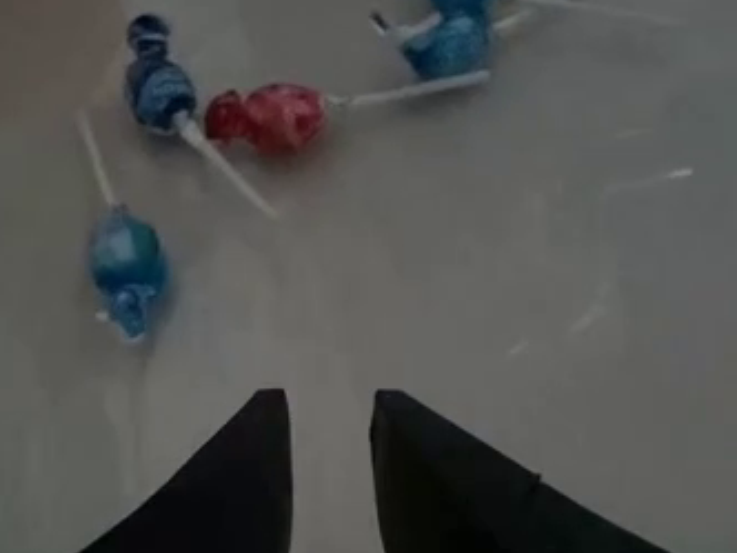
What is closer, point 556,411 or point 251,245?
point 556,411

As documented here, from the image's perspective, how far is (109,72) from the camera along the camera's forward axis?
23.2cm

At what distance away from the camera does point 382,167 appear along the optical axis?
0.678 ft

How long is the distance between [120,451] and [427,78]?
13.9cm

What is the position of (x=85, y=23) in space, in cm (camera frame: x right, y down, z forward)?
(-10.1, -9.0, 24.7)

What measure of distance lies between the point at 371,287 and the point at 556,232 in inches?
1.97

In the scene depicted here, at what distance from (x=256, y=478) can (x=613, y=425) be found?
111 millimetres

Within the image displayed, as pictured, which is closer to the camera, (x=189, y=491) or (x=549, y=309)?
(x=189, y=491)

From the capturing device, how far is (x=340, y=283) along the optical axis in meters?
0.184

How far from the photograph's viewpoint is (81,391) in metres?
0.165

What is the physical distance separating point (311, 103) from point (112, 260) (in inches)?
2.85

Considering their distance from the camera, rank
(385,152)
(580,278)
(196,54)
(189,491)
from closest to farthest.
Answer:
1. (189,491)
2. (580,278)
3. (385,152)
4. (196,54)

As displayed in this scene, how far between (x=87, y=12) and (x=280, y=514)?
0.231 m

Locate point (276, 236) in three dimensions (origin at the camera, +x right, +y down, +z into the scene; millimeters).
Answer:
(-25, -11, 193)

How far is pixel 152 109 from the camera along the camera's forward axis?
0.668 feet

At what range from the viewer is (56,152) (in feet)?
0.690

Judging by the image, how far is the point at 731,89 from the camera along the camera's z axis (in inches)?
8.84

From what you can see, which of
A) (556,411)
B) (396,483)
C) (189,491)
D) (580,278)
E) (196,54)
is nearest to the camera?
(189,491)

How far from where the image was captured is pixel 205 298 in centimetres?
18.1

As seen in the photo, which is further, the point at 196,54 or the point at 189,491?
the point at 196,54

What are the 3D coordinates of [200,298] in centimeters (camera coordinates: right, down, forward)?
(-4.3, 0.6, 18.1)

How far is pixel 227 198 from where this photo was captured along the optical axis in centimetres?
20.0

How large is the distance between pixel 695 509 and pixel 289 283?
0.101 meters
